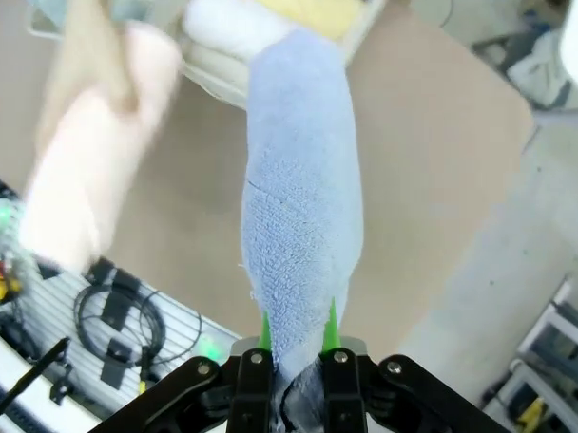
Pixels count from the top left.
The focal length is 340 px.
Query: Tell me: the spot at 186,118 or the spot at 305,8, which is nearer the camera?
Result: spot at 305,8
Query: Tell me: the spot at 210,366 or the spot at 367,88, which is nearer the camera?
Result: spot at 210,366
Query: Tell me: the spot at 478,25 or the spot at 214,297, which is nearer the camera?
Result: spot at 214,297
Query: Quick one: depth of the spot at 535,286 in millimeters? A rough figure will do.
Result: 1482
